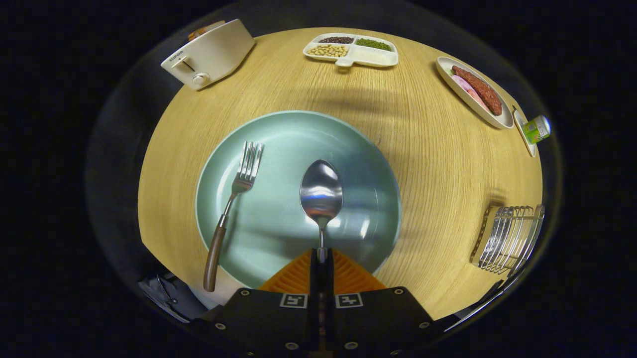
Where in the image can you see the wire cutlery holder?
(507, 239)

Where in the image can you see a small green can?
(536, 128)

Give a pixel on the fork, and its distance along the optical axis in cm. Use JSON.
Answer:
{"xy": [243, 184], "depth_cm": 17.2}

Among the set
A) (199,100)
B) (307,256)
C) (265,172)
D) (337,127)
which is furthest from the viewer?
(199,100)

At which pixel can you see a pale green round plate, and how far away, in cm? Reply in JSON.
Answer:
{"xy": [278, 149], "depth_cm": 17.2}

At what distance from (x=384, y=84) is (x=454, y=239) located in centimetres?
26.4

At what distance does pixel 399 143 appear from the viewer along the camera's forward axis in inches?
6.68

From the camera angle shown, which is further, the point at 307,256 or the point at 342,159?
the point at 342,159

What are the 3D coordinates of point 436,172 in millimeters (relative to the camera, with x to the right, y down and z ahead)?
(135, -17, 160)

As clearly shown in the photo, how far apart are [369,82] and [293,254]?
0.277m

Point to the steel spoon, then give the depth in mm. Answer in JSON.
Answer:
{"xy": [321, 192], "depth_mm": 155}

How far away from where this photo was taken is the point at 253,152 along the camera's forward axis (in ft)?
0.562

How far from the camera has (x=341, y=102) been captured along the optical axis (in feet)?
0.608

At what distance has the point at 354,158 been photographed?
0.157 meters

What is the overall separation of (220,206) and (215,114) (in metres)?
0.184

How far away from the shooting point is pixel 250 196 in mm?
174

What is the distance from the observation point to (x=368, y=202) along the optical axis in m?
0.153

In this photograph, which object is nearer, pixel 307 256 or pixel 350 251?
pixel 307 256

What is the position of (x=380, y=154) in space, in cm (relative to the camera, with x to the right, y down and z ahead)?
(5.3, -3.2, 13.9)

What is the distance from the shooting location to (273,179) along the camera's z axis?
0.172 meters

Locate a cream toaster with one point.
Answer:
(209, 51)

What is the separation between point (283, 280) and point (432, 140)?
0.227 metres

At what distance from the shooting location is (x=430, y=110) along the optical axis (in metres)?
0.169
